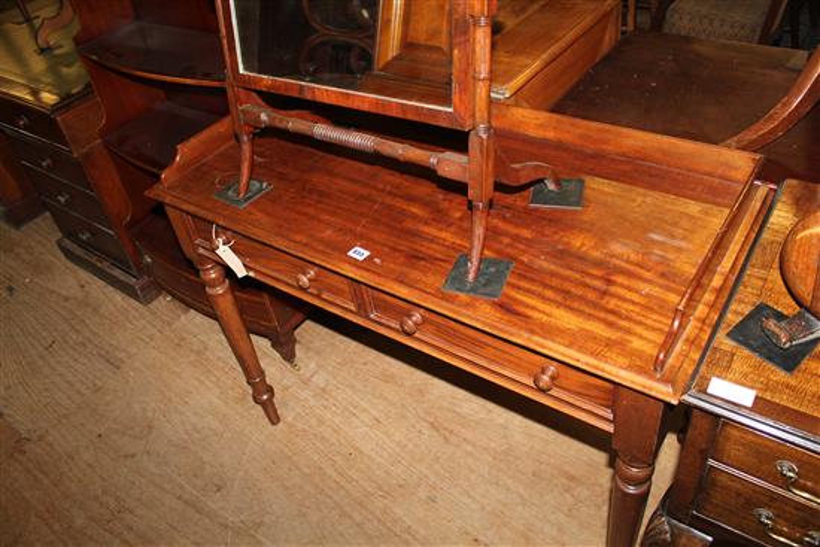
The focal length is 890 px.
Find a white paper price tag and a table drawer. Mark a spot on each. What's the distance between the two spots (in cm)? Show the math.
White paper price tag: at (731, 391), depth ≈ 125.5 cm
Table drawer: at (491, 355), depth ≈ 146.9 cm
Gap in the image plane ≈ 32.0 cm
Depth gap = 146.9 − 125.5 = 21.4 cm
Total distance = √(gap in the image plane² + depth gap²) = √(32.0² + 21.4²) = 38.5 cm
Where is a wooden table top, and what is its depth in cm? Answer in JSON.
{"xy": [556, 254], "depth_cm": 146.4}
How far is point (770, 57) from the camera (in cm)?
203.1
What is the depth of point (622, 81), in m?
2.050
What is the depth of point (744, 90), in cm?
192.8
